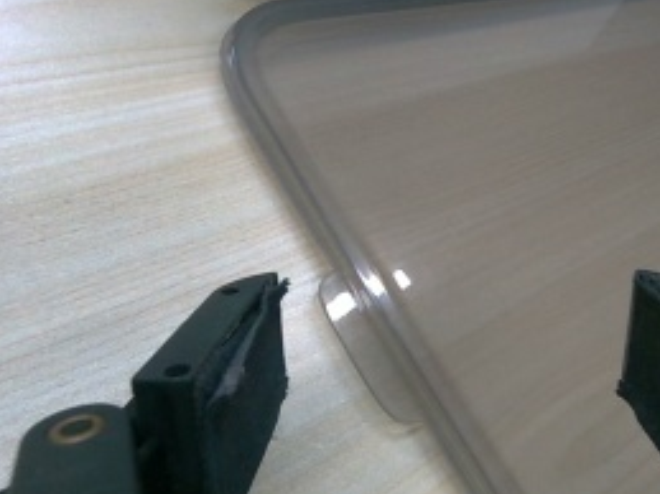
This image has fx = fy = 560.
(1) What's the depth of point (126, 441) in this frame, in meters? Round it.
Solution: 0.07 meters
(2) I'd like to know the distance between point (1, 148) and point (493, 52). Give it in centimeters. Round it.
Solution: 17 centimeters
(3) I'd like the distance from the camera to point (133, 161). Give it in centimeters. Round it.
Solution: 16 centimeters
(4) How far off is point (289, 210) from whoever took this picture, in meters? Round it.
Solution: 0.16 meters
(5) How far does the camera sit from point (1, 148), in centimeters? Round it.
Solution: 15 centimeters
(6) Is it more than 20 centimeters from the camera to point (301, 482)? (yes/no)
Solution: no
